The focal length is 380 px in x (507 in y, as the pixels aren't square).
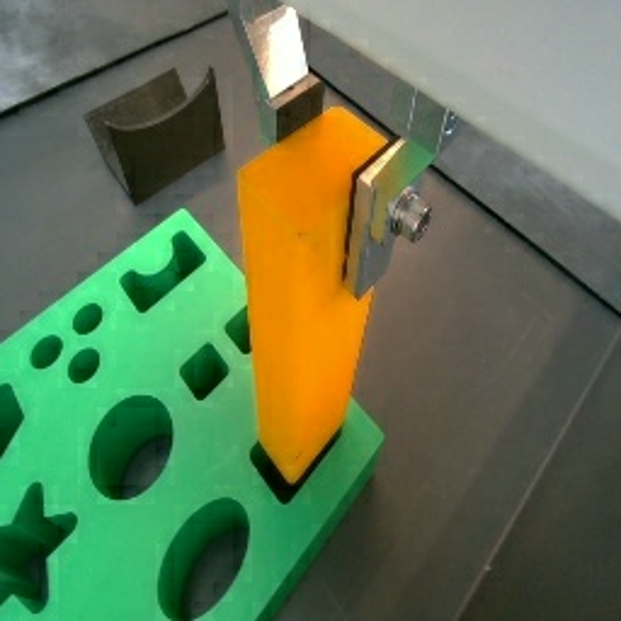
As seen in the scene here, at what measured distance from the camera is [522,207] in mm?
386

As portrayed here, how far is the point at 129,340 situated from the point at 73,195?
23.1 centimetres

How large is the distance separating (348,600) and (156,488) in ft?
0.43

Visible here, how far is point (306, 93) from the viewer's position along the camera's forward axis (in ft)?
0.42

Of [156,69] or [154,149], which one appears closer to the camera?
[154,149]

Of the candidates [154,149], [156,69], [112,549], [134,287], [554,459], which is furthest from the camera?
[156,69]

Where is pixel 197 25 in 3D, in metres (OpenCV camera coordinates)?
(-0.170, -0.349, 0.609)

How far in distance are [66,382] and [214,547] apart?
5.20 inches

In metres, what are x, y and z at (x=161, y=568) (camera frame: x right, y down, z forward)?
(-0.078, 0.106, 0.207)

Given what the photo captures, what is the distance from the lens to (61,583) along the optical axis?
0.20 metres

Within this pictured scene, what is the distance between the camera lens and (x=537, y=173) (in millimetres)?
378

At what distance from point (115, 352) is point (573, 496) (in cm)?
31.1

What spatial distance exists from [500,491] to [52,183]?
50.7 cm

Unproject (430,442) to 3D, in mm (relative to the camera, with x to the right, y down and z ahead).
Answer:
(98, 74, 290)

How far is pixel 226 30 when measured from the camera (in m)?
0.60

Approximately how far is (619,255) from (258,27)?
14.94 inches

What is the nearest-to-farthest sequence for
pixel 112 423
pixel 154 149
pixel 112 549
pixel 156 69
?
pixel 112 549, pixel 112 423, pixel 154 149, pixel 156 69

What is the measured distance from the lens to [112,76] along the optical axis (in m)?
0.54

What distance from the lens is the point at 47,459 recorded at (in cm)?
23.4

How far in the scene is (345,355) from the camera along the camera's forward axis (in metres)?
0.18

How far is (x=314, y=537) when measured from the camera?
0.21 m

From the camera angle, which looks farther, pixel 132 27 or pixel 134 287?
pixel 132 27

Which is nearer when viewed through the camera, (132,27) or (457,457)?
(457,457)
